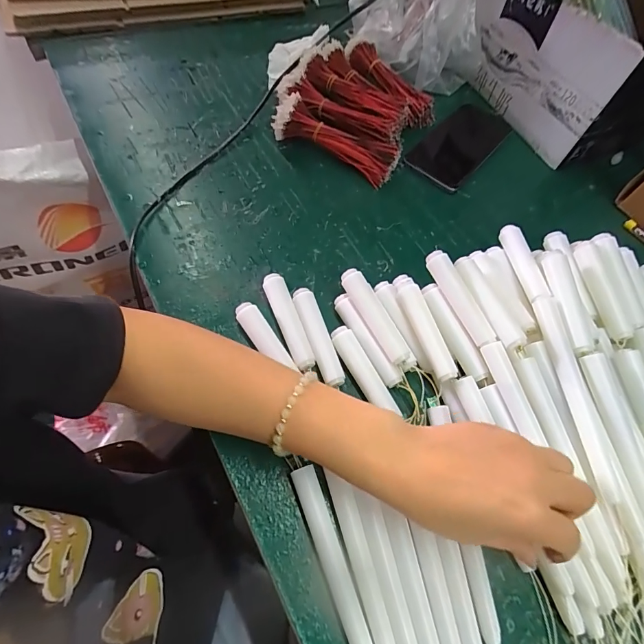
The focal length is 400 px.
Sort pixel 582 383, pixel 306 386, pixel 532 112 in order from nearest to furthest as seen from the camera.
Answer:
pixel 306 386 → pixel 582 383 → pixel 532 112

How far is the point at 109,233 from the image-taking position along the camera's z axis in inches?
24.39

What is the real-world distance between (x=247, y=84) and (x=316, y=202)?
0.742 ft

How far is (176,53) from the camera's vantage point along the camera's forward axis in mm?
503

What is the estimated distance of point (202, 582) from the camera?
43.9 centimetres

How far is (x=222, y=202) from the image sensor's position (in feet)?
1.334

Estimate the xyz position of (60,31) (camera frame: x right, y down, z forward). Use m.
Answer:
(-0.310, -0.345, 0.470)

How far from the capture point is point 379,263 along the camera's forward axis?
0.388 metres

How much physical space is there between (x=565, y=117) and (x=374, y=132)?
0.210 m

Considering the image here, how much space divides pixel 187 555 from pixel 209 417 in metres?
0.311

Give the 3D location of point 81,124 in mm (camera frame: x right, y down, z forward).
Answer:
(-266, -218, 439)

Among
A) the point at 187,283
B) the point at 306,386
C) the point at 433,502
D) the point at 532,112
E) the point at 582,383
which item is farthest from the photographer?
the point at 532,112

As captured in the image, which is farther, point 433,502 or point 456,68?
point 456,68

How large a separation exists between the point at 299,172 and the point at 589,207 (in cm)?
34.0

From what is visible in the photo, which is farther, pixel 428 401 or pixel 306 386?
pixel 428 401

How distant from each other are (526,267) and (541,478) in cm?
19.8

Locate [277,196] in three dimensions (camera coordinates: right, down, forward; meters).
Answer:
(-0.047, -0.133, 0.418)

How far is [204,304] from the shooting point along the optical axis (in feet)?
1.147

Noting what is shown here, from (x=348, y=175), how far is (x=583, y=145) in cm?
27.4

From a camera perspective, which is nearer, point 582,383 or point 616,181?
point 582,383

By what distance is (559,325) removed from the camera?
1.014 ft

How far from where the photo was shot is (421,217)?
42.4 cm

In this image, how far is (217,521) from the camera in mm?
495
